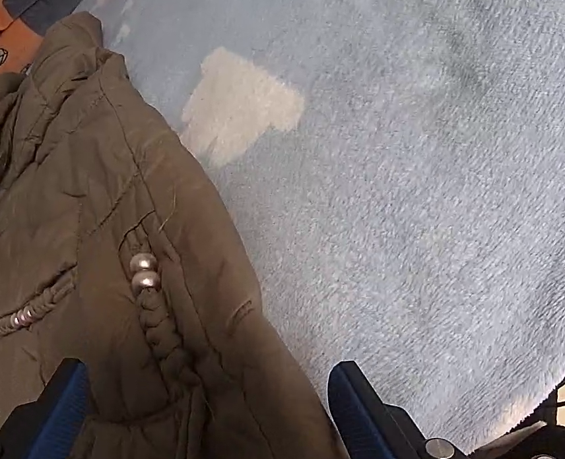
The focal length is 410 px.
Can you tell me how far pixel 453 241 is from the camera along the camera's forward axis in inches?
5.53

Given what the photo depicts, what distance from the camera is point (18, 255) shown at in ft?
0.792

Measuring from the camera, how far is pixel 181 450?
0.388 ft

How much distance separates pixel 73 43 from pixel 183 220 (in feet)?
1.011

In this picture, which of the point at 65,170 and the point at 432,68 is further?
the point at 65,170

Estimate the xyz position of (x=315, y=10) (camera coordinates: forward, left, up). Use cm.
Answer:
(20.8, -2.3, 12.5)

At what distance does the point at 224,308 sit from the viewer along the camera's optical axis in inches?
4.98

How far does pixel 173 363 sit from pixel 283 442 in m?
0.049

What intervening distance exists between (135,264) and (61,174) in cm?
12.4

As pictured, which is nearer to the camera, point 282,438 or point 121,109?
point 282,438

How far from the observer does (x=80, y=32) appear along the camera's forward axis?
35.3 cm

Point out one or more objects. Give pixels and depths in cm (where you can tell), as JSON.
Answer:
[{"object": "braided cord", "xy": [171, 330]}, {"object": "bed", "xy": [478, 80], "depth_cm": 14.8}]

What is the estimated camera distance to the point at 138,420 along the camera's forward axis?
138 millimetres

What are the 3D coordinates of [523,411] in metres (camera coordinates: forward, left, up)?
(0.126, -0.097, -0.066)

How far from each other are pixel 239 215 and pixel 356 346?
3.11 inches

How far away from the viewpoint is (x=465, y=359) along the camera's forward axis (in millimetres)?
133

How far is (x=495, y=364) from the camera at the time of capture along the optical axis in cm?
13.1

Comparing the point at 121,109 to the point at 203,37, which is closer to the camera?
the point at 121,109
